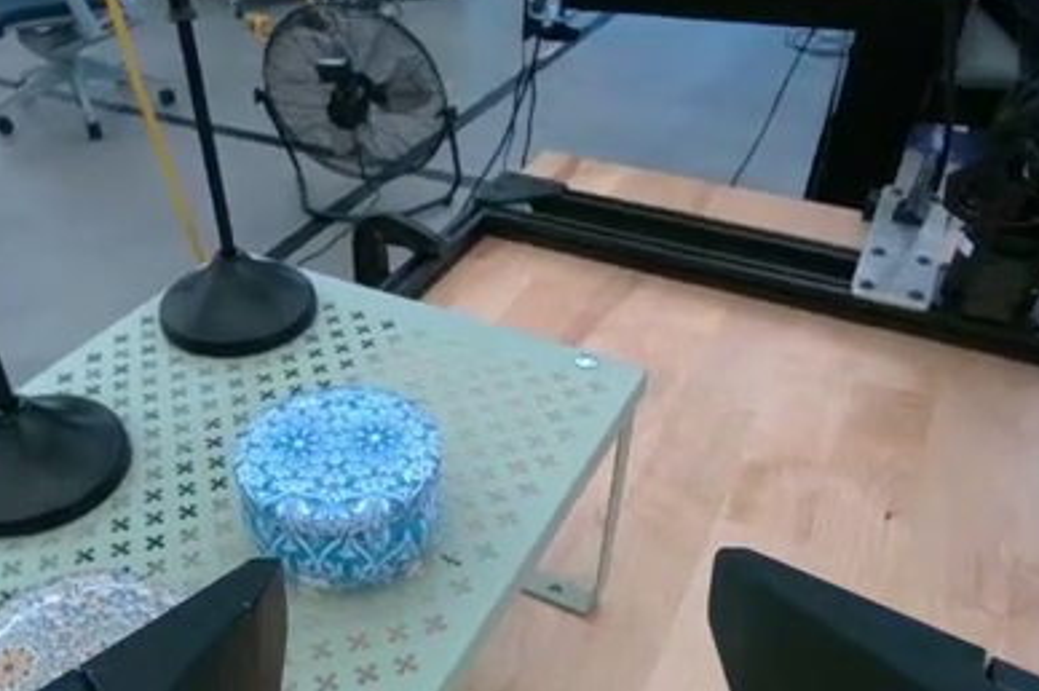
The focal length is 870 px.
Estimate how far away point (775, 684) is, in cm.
9.1
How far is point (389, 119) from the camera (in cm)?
246.8
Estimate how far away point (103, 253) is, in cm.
244.4
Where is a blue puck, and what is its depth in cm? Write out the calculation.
Pixel: (338, 486)
Edge pixels: (236, 488), (440, 488)
Size in pixels = 440 - 236 = 204 px
True size ~ 5.8 cm
Distance from the camera = focal length * true size / size in pixels = 870 * 5.8 / 204 = 24.7 cm
